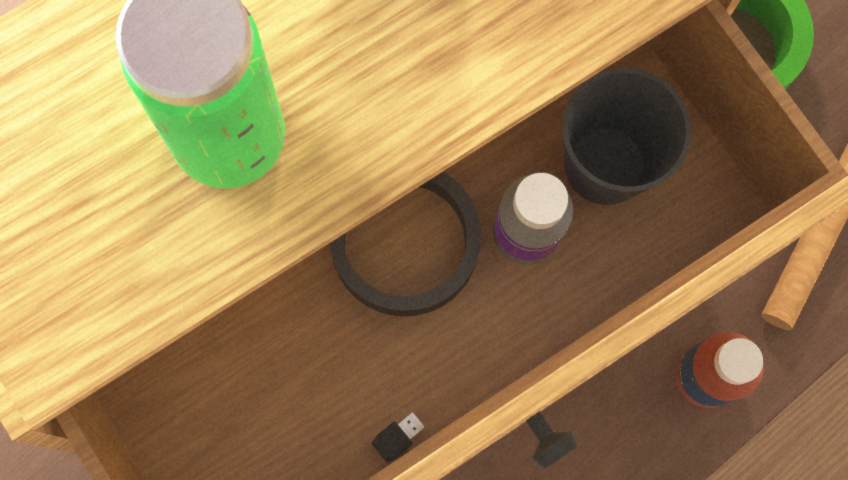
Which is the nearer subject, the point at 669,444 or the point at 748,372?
the point at 748,372

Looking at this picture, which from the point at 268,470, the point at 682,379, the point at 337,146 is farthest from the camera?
the point at 682,379

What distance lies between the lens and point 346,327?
81.3 cm

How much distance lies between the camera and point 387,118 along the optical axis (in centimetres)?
68.9

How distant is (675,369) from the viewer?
0.976m

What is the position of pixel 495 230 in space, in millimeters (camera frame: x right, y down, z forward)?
(44, -6, 810)

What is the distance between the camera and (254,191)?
0.679m

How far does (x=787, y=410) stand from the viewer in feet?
5.379

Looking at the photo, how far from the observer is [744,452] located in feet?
5.340

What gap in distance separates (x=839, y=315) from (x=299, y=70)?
1.650 feet

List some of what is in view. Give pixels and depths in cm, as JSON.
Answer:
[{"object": "cup", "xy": [623, 135], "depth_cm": 83.9}, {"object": "bottle", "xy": [720, 370], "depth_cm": 88.0}]

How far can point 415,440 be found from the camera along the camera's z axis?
2.624 feet

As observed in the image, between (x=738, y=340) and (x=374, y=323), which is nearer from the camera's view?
(x=374, y=323)

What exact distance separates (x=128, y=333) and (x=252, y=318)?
0.157 metres

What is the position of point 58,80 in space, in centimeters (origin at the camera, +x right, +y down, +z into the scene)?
(-19.3, -8.4, 68.9)

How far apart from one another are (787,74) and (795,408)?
0.770 meters

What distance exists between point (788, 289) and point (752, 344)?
10.2 centimetres

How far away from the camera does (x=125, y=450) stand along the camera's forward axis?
30.86 inches
